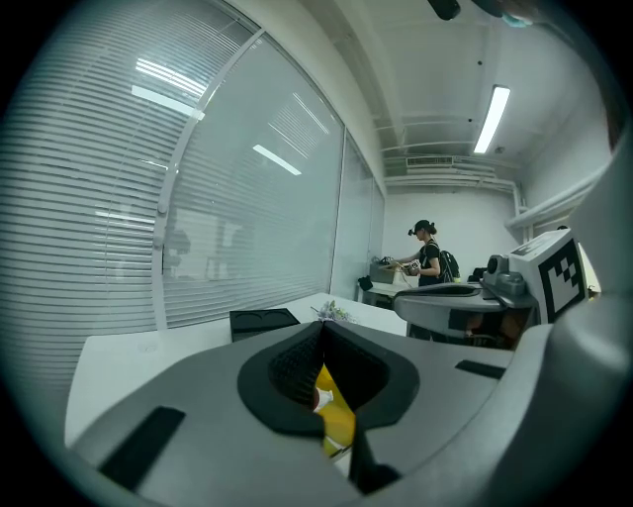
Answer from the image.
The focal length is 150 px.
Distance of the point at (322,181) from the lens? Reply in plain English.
The depth is 3 feet.
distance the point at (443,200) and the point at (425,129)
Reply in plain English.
It's about 5 feet.
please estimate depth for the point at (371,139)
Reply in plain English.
6 feet, roughly.
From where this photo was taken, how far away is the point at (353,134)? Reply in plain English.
Around 4 feet.
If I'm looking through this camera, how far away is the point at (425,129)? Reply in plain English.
The camera is 6 feet from the point at (425,129).
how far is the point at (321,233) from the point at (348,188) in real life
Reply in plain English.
Roughly 2 feet.
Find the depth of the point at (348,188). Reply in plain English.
The point at (348,188) sits about 4 feet away.
